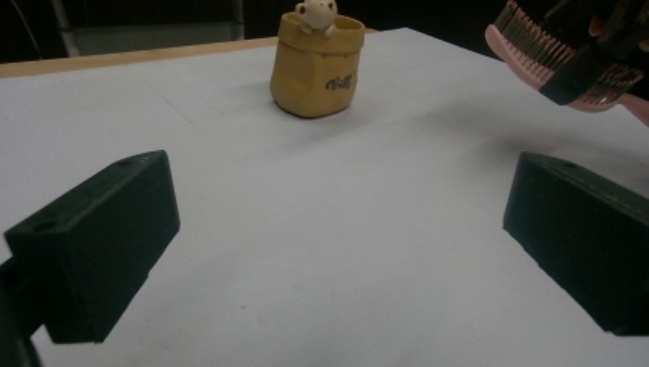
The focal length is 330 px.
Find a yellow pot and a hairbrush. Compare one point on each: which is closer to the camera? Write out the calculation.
Yellow pot: at (314, 78), depth ≈ 28.7 cm
Hairbrush: at (582, 75), depth ≈ 22.9 cm
Comparison: 22.9 < 28.7
Closer: hairbrush
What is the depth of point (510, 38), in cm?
25.2
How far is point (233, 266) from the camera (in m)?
0.170
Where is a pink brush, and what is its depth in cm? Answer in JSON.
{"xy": [534, 54], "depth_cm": 24.4}
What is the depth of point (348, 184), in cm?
23.8
